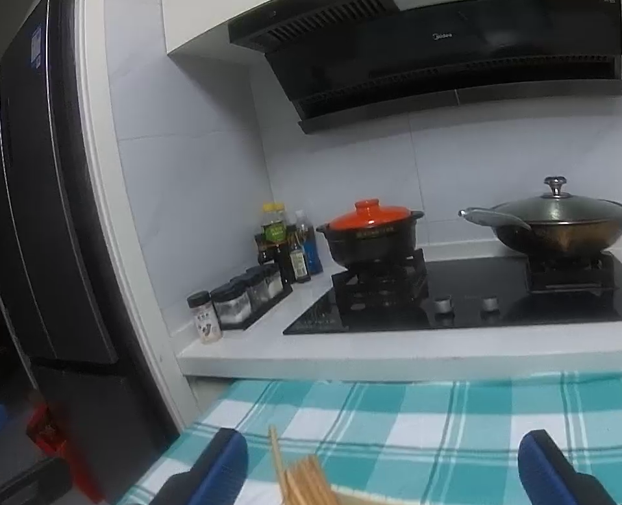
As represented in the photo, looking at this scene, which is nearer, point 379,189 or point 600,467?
point 600,467

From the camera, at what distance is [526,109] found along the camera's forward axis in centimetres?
90.7

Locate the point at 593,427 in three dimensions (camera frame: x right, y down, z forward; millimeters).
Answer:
(359, 216, 382)

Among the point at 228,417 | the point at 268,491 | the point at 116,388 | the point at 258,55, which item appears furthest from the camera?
the point at 258,55

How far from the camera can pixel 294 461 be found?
49.9 centimetres

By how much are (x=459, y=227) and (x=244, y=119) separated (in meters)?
0.727

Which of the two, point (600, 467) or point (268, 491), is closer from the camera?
point (600, 467)

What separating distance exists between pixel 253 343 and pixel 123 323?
0.984 ft

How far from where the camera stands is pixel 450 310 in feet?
2.311

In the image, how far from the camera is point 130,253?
2.569 ft

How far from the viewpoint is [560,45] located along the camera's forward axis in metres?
0.703

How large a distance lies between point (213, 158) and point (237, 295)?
1.275 feet

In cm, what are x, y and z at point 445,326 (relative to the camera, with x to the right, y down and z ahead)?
(23.6, 12.8, 66.9)

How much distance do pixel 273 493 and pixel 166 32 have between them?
1.050 m

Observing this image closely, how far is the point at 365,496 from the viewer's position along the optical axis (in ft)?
0.880

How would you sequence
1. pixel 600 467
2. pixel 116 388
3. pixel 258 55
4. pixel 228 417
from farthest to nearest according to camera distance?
pixel 258 55 → pixel 116 388 → pixel 228 417 → pixel 600 467

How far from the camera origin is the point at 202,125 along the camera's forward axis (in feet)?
3.363

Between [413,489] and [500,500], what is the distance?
0.105 metres

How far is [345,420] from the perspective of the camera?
1.855 feet

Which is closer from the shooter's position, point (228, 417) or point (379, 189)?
point (228, 417)

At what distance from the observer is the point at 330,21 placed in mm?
826

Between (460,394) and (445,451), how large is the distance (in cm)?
12.5

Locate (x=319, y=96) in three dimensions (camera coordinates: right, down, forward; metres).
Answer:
(0.008, -0.421, 1.020)
